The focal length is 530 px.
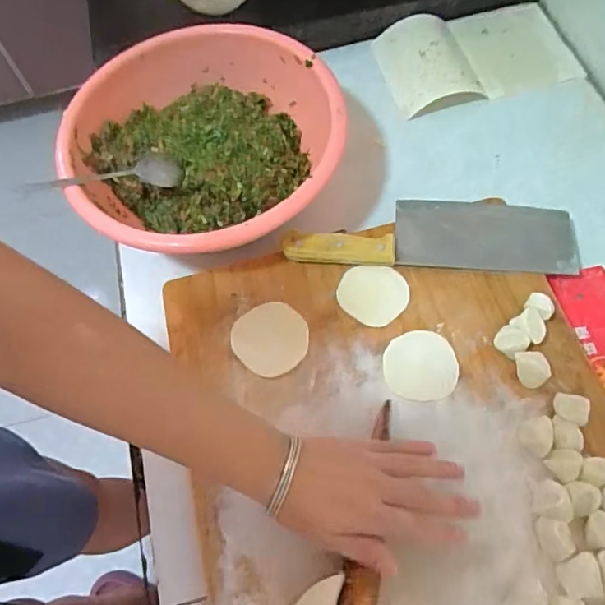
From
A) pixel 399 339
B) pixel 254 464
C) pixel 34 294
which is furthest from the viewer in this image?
pixel 399 339

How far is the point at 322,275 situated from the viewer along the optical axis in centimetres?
53.5

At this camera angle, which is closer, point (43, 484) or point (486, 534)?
point (486, 534)

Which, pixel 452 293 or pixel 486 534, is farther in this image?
pixel 452 293

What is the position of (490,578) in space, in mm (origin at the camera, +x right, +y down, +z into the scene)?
(144, 212, 408)

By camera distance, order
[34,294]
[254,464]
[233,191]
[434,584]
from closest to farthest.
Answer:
1. [34,294]
2. [254,464]
3. [434,584]
4. [233,191]

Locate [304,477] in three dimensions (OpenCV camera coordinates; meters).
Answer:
(0.001, 0.126, 0.381)

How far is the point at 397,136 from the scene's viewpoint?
0.649m

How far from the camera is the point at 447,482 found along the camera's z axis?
1.336 feet

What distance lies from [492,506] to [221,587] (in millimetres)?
226

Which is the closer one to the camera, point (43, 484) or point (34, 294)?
point (34, 294)

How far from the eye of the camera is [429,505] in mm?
393

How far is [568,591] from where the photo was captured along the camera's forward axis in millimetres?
398

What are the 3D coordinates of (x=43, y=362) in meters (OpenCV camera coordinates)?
(-0.150, 0.035, 0.308)

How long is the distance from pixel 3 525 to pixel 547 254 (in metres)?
0.577

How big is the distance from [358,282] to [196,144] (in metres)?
0.231

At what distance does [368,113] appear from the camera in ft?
2.163

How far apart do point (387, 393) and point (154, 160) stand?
13.29 inches

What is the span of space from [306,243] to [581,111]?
376 millimetres

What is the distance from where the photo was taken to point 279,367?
0.498 meters

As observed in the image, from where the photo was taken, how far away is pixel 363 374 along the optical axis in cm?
48.8

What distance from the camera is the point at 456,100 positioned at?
2.104 feet

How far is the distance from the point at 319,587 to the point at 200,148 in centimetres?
43.4
